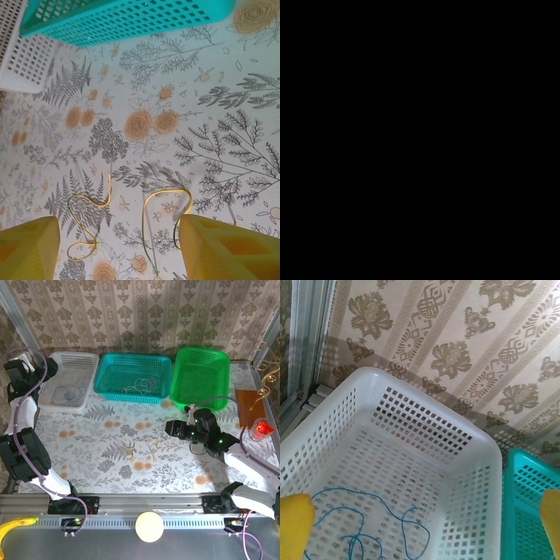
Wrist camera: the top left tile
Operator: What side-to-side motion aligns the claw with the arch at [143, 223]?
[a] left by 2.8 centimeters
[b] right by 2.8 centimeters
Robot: b
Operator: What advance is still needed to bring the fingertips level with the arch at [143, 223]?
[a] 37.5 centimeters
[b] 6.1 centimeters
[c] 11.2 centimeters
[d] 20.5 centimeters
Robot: c
